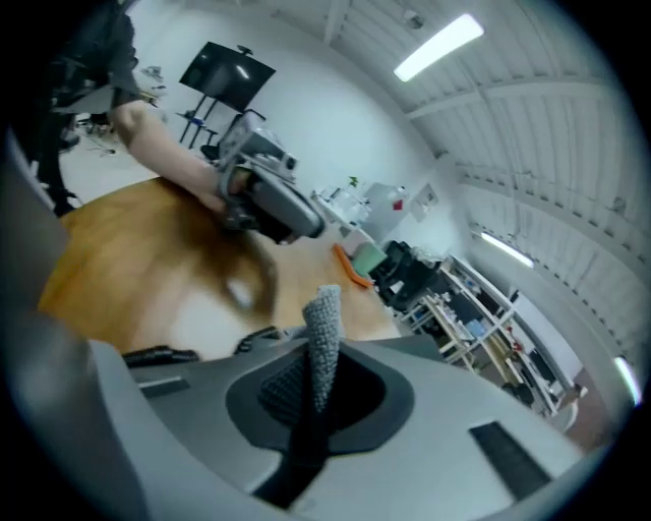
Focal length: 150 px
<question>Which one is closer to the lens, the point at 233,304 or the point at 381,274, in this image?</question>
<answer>The point at 233,304</answer>
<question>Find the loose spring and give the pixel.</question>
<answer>Loose spring not found</answer>
